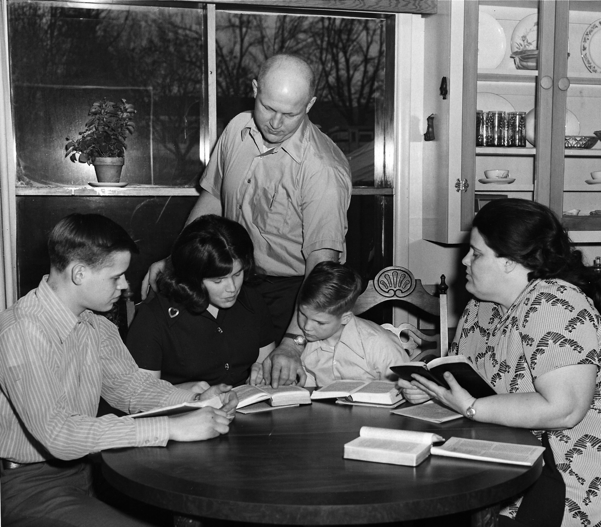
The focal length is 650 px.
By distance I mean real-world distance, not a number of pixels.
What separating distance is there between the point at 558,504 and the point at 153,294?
4.45 ft

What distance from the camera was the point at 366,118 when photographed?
337 centimetres

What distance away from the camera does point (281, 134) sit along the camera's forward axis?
219 cm

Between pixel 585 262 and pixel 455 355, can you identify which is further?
pixel 585 262

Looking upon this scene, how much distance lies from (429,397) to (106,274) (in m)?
0.90

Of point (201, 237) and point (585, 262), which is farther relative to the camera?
point (585, 262)

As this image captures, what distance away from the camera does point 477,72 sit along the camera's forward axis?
3.02m

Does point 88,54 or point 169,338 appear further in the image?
point 88,54

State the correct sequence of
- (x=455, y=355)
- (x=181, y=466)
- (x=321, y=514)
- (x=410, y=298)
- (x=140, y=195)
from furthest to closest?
(x=140, y=195)
(x=410, y=298)
(x=455, y=355)
(x=181, y=466)
(x=321, y=514)

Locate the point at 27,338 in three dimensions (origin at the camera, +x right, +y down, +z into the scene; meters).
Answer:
(-0.62, 0.17, 1.48)

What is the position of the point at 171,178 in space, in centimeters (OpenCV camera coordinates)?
(-63, -41, 316)

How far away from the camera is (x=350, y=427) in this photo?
154cm

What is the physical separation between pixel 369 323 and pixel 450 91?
1271 millimetres

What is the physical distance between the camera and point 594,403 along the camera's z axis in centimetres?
165

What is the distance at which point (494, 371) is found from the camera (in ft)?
5.70

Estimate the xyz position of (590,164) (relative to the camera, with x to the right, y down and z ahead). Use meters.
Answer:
(1.43, -0.49, 3.22)

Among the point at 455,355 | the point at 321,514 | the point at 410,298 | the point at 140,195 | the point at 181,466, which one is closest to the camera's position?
the point at 321,514

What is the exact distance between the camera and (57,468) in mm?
1589

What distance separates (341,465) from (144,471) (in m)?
0.39

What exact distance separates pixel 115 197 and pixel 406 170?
1452 mm

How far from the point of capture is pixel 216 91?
313 centimetres

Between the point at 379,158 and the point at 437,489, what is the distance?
7.99 ft

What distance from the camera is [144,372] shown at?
1.86 m
